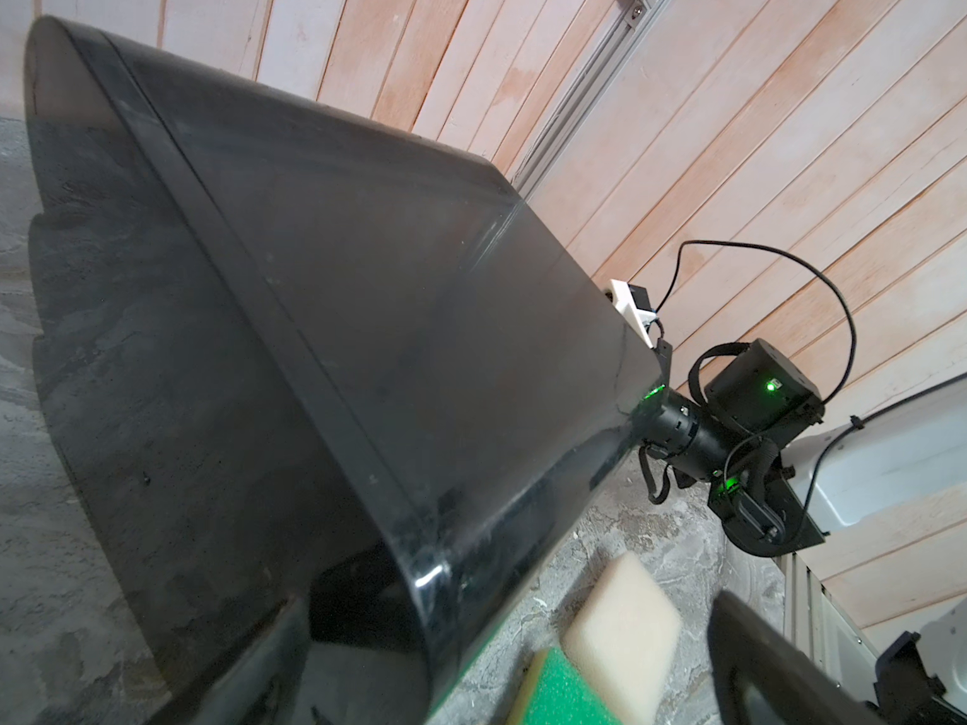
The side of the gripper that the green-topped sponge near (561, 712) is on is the right.
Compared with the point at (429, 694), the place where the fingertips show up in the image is higher.
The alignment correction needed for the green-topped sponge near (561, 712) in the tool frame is 0.03 meters right and 0.20 meters down.
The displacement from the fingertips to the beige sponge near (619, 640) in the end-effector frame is 0.08 meters right, 0.21 meters down and 0.13 meters forward.
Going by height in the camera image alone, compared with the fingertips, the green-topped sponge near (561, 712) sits lower.
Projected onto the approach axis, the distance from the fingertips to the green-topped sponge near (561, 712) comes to 0.08 meters.
